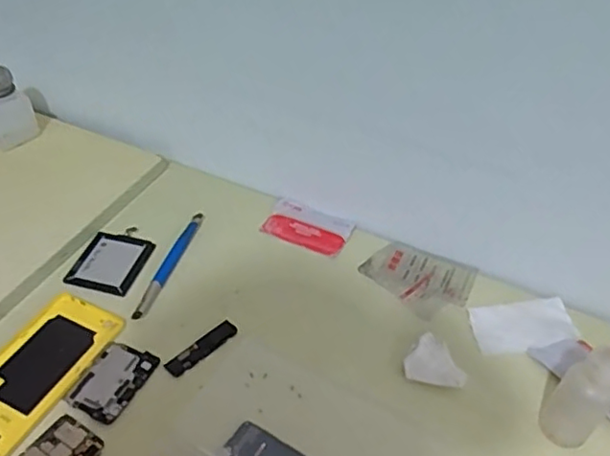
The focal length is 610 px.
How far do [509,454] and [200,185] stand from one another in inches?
15.14

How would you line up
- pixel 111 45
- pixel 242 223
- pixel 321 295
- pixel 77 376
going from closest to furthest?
1. pixel 77 376
2. pixel 321 295
3. pixel 242 223
4. pixel 111 45

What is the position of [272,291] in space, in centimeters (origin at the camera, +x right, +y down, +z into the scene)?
(-3.0, 5.9, 55.8)

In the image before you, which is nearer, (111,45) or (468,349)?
(468,349)

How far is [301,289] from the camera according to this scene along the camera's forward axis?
0.557 metres

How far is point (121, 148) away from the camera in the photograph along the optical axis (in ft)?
2.494

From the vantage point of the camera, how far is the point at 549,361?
50.0 cm

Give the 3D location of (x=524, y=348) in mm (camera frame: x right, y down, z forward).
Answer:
(186, 102, 516)

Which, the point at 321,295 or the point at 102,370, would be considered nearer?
the point at 102,370

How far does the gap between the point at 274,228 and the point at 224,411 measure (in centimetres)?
20.6

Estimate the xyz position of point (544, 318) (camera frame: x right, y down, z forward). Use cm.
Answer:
(21.1, 8.0, 53.4)

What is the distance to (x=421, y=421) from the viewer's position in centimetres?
46.0

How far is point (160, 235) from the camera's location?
599 mm

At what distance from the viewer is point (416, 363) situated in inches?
19.35

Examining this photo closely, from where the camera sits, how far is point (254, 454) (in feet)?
1.436

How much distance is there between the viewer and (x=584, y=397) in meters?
0.419

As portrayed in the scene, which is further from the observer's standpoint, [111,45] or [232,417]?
[111,45]

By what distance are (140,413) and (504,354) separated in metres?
0.299

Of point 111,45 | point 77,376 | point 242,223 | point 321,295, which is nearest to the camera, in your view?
point 77,376

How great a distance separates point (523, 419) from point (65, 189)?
60.8 centimetres

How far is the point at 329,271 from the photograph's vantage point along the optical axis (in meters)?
0.573

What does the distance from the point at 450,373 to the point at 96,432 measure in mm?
277

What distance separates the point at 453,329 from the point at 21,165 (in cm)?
54.1
